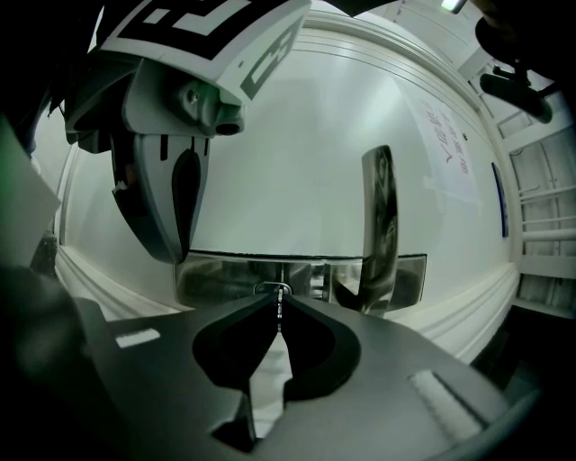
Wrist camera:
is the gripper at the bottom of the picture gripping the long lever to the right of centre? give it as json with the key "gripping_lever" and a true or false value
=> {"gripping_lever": false}
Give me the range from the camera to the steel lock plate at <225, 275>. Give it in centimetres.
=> 13.2
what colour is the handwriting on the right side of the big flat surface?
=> the handwriting is red.
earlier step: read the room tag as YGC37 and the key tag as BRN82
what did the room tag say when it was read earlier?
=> YGC37
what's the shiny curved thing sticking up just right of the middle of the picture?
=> a metal lever handle
